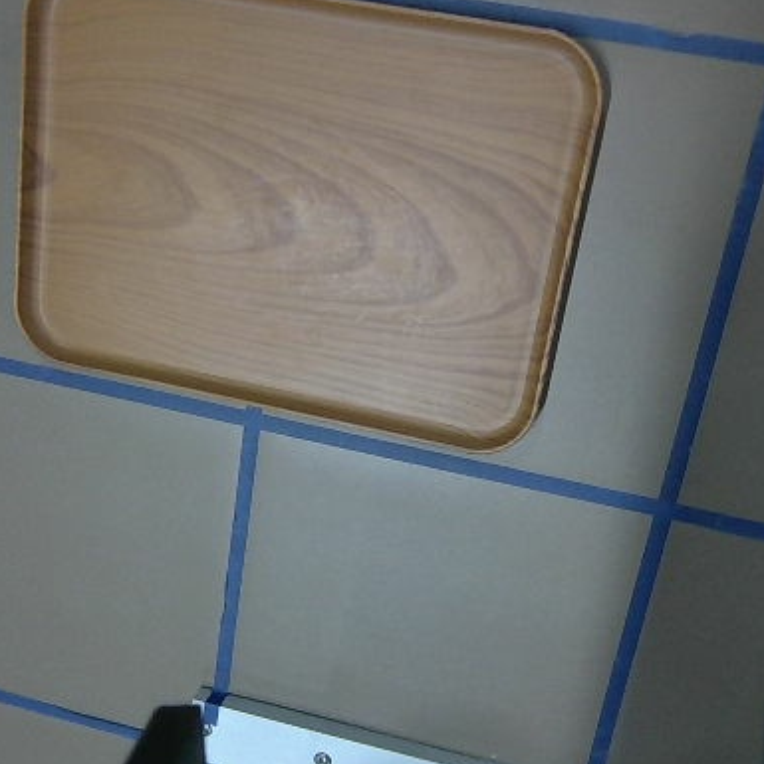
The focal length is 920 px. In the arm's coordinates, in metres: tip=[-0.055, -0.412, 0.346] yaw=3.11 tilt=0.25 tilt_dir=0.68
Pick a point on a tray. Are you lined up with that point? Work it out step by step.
Tray: pixel (298, 203)
Where the gripper would land: (556, 332)
Error right in the picture ≈ -0.140 m
Error up in the picture ≈ 0.066 m
Picture right, in the arm's axes = (cos(yaw), sin(yaw)) = (cos(3.11), sin(3.11)) = (-1.000, 0.032)
Picture up, in the arm's axes = (-sin(yaw), cos(yaw)) = (-0.032, -1.000)
Move = error right · picture right + error up · picture up = -0.140 · (-1.000, 0.032) + 0.066 · (-0.032, -1.000) = (0.138, -0.070) m
Goal = tip + move = (-0.055, -0.412) + (0.138, -0.070) = (0.083, -0.482) m
Length of the move = √(0.138² + (-0.070)²) = 0.155 m
Lined up (within 0.02 m)? 0.155 ≥ 0.02, so no
